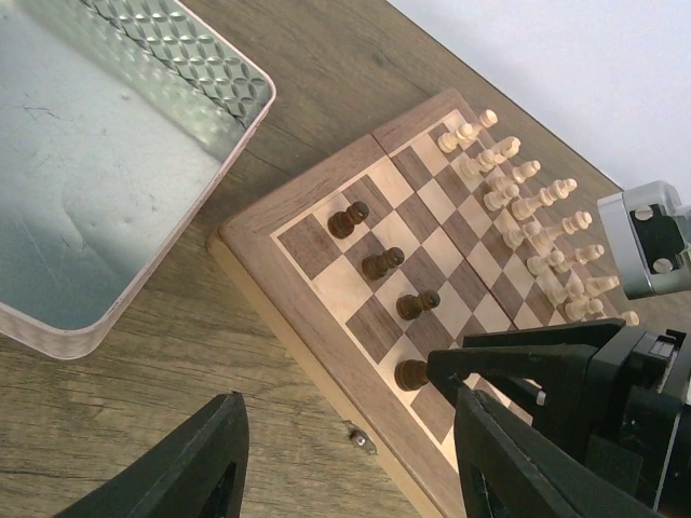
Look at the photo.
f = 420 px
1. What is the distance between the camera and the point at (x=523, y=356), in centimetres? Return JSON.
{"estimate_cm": 16.9}
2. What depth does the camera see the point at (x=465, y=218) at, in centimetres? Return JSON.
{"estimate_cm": 33.2}
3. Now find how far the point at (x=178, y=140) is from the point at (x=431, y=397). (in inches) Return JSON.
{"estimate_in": 8.4}
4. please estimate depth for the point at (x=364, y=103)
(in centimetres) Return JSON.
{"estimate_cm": 35.5}
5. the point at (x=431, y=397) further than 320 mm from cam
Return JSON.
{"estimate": false}
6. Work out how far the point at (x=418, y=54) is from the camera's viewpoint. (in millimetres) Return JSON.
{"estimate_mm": 429}
